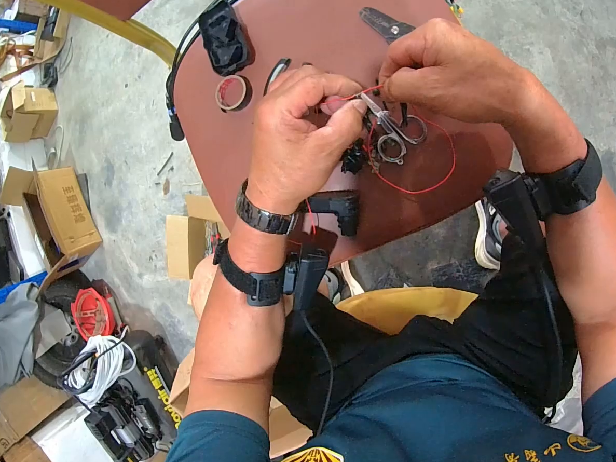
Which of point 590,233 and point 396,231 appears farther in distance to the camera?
point 396,231

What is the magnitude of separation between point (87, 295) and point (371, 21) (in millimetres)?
1482

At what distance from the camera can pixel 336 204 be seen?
1.112 ft

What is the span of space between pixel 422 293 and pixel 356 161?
1.104 feet

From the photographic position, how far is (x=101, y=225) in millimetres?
1167

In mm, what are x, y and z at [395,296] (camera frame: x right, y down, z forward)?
(163, 124, 573)

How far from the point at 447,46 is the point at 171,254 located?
893 mm

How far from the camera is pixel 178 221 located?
0.862 m

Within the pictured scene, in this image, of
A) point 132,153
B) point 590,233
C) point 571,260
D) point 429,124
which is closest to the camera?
point 590,233

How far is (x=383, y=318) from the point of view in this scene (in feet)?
1.862

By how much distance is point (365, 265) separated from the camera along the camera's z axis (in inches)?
33.01

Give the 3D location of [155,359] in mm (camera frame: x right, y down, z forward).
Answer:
(-575, 476, 1023)

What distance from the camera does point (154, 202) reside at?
3.365 ft

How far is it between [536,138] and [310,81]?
17.3 cm

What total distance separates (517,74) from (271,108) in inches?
7.05

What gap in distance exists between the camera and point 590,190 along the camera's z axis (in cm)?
15.8

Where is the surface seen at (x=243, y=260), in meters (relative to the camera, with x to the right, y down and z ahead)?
(-0.057, 0.026, 0.281)

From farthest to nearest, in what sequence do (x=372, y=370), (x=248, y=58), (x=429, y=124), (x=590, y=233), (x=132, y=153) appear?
1. (x=132, y=153)
2. (x=372, y=370)
3. (x=248, y=58)
4. (x=429, y=124)
5. (x=590, y=233)

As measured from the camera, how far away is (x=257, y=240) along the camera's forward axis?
27.7 centimetres

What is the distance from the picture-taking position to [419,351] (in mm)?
411

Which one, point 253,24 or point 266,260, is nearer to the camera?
point 266,260

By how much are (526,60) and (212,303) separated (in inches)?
34.63

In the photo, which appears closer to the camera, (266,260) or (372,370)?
(266,260)
